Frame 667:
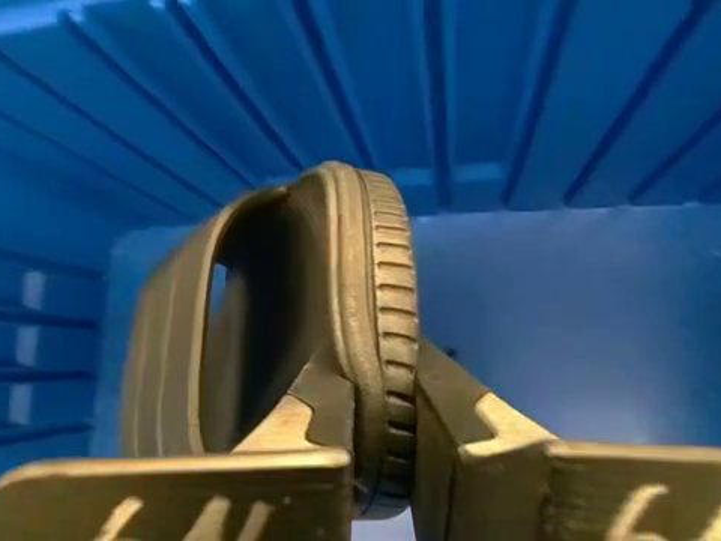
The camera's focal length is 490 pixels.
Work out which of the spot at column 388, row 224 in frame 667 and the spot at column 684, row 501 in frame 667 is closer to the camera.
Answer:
the spot at column 684, row 501 in frame 667
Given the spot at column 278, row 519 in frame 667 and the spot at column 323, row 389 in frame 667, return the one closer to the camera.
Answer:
the spot at column 278, row 519 in frame 667
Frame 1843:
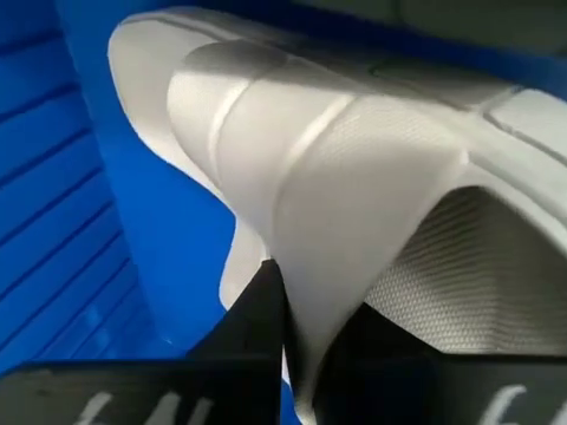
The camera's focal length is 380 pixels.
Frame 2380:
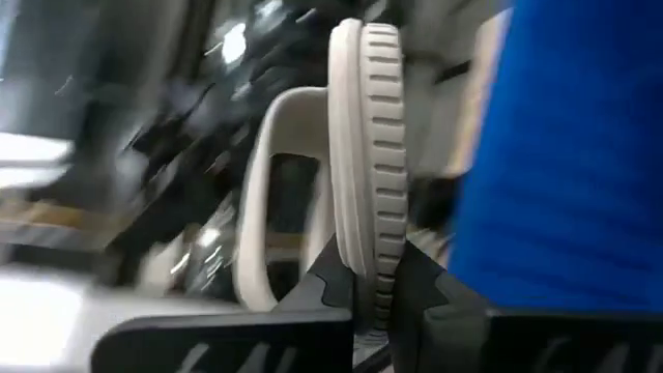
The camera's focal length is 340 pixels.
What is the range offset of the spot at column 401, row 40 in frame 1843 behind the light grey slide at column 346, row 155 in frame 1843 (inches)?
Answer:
2.5 inches
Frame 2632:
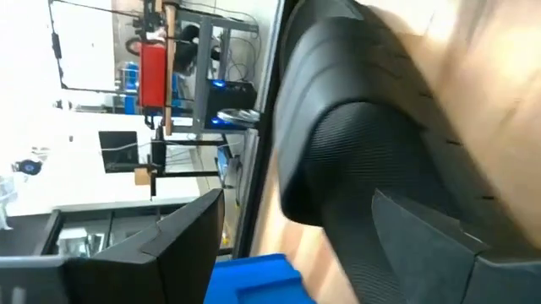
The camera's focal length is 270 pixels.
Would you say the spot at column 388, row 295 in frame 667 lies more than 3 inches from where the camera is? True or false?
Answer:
true
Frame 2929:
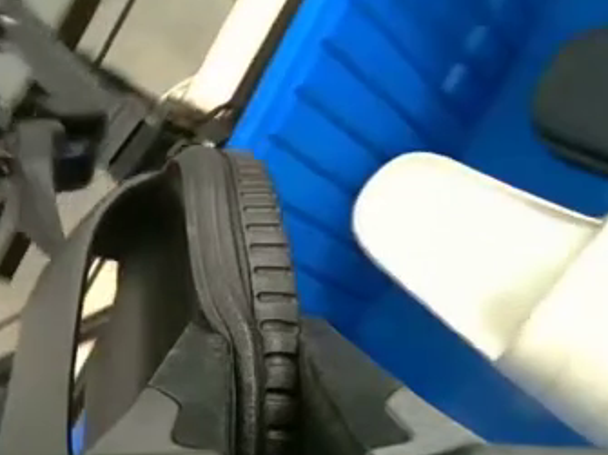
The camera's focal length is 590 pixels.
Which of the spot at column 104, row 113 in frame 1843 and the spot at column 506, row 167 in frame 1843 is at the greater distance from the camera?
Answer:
the spot at column 104, row 113 in frame 1843
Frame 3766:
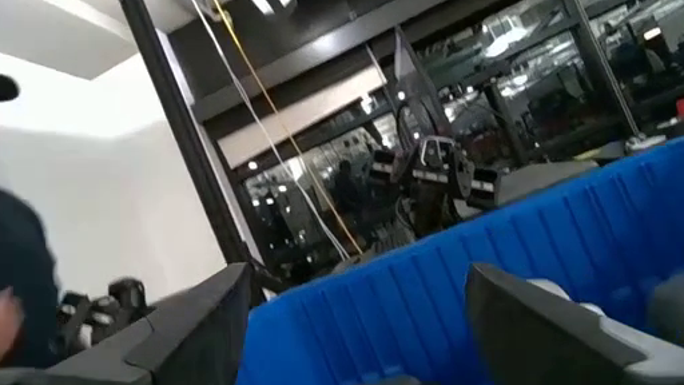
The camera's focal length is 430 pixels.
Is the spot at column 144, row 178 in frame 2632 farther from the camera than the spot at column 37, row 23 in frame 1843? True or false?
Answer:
true
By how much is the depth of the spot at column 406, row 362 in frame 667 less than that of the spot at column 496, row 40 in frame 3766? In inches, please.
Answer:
143.2 inches
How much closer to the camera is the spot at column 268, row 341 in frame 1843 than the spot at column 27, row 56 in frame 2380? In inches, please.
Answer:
80.3 inches
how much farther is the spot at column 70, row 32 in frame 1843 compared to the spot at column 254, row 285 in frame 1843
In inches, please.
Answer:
4.7 inches
